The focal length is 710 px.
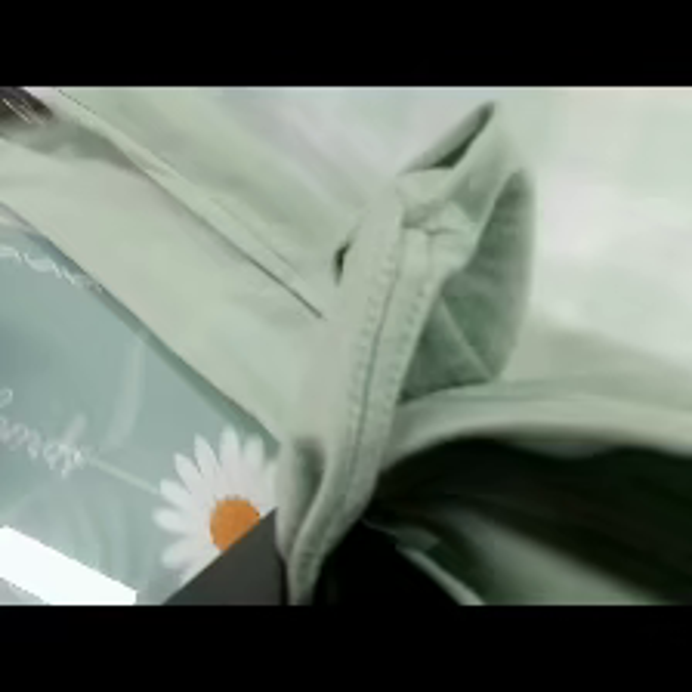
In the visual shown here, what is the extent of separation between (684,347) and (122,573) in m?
0.38

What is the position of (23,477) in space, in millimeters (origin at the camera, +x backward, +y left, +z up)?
(-513, 200, -67)

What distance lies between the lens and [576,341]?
39.0cm

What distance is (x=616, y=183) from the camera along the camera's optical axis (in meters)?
0.37

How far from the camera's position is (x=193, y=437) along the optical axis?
19.06 inches

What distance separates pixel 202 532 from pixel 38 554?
0.13m

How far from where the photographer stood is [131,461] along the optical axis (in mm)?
500

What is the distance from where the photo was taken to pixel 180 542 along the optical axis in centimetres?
47.9

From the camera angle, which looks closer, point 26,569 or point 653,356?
point 653,356

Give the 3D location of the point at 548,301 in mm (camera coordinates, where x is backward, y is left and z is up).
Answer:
(-388, -136, 46)

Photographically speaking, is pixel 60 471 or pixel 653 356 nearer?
pixel 653 356

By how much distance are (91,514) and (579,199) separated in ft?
1.23

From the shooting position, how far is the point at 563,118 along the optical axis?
0.38 meters

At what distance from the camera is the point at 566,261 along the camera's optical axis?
38.1 centimetres

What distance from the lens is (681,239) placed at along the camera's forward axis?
1.179 feet

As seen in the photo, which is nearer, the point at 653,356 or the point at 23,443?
the point at 653,356

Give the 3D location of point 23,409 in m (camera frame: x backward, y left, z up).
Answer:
(-0.523, 0.204, -0.018)

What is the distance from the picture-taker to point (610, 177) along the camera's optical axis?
367 mm

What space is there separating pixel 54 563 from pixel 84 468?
0.236 ft

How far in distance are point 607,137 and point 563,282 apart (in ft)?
0.25

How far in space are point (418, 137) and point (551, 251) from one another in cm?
9.9
